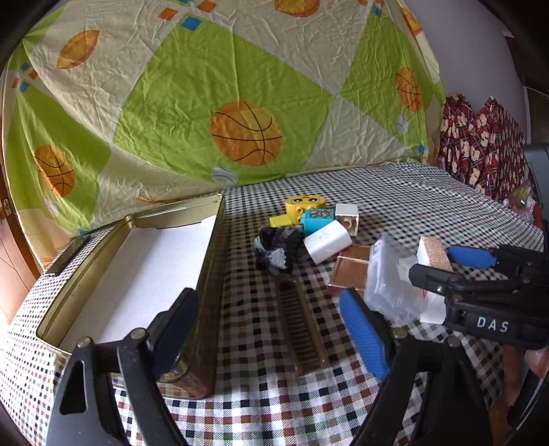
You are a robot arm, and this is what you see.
Operator: What is the distance between the camera and the spot at pixel (x=140, y=341)?
A. 9.5 cm
B. 6.1 cm
C. 14.7 cm
Robot: B
Operator: What is the distance between the camera and the spot at pixel (x=272, y=230)?
A. 6.1 cm
B. 3.0 cm
C. 23.9 cm
D. 12.0 cm
Robot: C
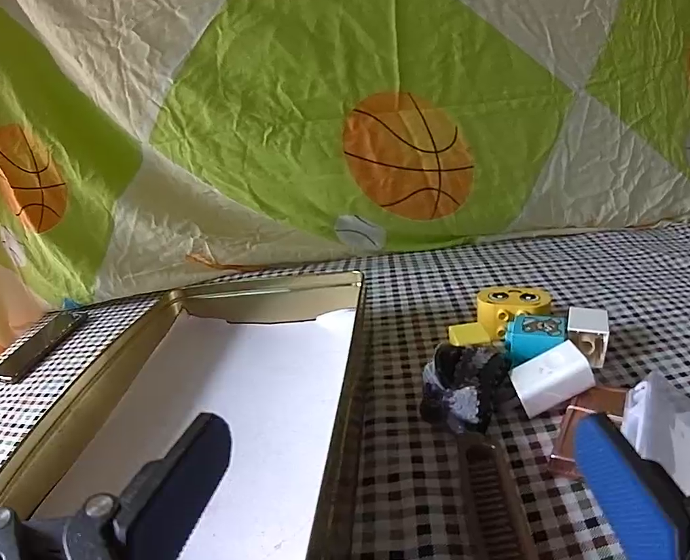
Operator: What is the distance between the camera and the spot at pixel (x=481, y=214)?
A. 49.9 cm
B. 188.6 cm
C. 25.6 cm
D. 97.0 cm
Robot: A
Operator: What is the distance between the camera and the spot at pixel (x=242, y=237)?
A. 25.0 cm
B. 52.1 cm
C. 108.5 cm
D. 226.1 cm
Robot: B
